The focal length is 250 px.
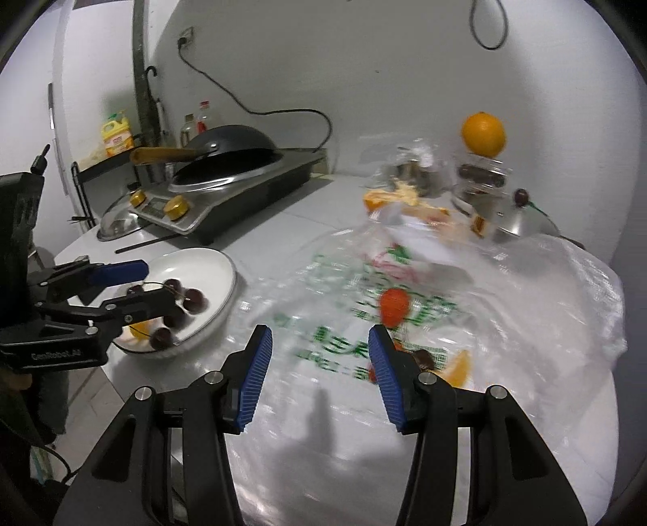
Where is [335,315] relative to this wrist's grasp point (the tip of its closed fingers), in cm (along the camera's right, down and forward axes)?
(1.4, 1.6, 12.6)

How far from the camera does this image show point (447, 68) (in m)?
0.39

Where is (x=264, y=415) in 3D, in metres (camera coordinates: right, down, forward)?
(-0.044, 0.120, 0.170)

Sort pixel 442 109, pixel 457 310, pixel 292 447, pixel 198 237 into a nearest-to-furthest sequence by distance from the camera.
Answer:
pixel 292 447 < pixel 457 310 < pixel 198 237 < pixel 442 109

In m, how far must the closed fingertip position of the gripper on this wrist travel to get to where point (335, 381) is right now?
0.09

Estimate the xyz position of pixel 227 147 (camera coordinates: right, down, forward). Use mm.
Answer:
(-210, -265, 493)

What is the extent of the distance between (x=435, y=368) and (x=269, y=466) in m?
0.15

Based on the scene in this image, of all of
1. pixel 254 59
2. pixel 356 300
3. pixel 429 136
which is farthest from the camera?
pixel 254 59

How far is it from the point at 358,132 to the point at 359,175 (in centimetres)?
12.2

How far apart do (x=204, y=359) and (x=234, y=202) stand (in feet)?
0.87

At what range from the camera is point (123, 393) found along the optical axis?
171mm

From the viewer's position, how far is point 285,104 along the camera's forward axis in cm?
62.0

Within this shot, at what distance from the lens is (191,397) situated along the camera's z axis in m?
0.06

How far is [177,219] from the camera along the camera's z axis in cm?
33.8

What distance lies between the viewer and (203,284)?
11.80 inches

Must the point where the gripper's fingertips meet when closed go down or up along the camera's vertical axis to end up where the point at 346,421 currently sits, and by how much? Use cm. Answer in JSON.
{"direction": "down", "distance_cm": 8.5}

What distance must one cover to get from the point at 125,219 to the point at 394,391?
2.418 ft

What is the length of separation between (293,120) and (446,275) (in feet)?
2.08

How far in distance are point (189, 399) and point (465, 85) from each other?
682 mm

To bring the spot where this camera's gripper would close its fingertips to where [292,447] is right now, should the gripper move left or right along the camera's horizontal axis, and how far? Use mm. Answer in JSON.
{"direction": "left", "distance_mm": 22}

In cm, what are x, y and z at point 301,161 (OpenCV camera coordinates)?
(-4.0, -22.6, 51.0)

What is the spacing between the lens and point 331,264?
25.9cm

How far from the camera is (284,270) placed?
12.88 inches

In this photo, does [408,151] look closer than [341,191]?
Yes

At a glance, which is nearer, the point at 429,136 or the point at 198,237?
the point at 198,237

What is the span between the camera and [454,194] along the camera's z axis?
47.3cm

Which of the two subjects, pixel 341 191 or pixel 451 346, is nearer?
pixel 451 346
